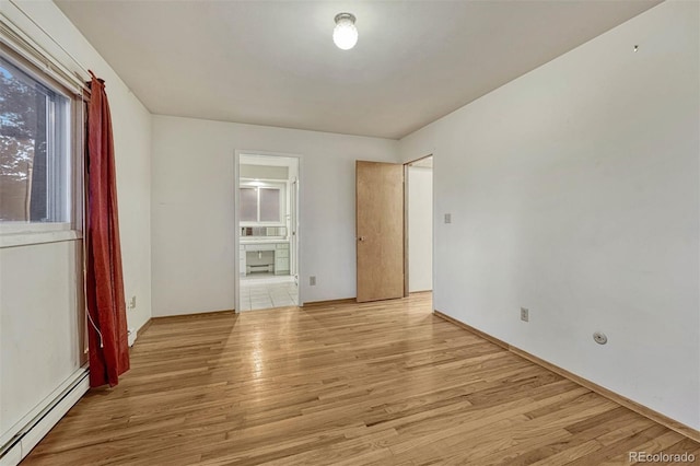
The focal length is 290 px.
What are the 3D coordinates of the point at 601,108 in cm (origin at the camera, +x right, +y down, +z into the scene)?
(173, -86, 202)

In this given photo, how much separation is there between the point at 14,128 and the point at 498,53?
3.05m

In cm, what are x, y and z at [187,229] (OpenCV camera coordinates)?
(-200, -5, 361)

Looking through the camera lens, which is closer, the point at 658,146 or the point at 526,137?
the point at 658,146

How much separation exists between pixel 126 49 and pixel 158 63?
221 mm

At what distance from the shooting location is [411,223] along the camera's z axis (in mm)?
4809

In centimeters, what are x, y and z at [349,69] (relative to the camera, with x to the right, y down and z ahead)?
(0, -136, 243)

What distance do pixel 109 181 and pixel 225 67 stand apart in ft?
4.13

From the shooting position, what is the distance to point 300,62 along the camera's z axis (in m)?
2.33

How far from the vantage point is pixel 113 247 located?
2158 millimetres

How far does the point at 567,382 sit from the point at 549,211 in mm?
1288

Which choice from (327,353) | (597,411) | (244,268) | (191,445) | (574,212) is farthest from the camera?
(244,268)

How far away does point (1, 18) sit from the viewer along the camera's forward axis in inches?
51.8

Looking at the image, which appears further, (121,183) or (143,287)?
(143,287)

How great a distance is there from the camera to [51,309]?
1.70 meters

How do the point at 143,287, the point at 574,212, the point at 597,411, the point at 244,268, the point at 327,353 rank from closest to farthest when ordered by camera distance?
the point at 597,411
the point at 574,212
the point at 327,353
the point at 143,287
the point at 244,268

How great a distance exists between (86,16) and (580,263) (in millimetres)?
3703

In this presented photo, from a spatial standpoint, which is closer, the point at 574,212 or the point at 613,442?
the point at 613,442

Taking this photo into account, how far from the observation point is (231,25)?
190 centimetres

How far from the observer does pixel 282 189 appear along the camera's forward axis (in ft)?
23.9

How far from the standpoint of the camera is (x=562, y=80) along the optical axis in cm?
227

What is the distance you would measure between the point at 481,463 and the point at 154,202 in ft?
12.7

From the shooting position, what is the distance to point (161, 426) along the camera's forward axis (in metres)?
1.68
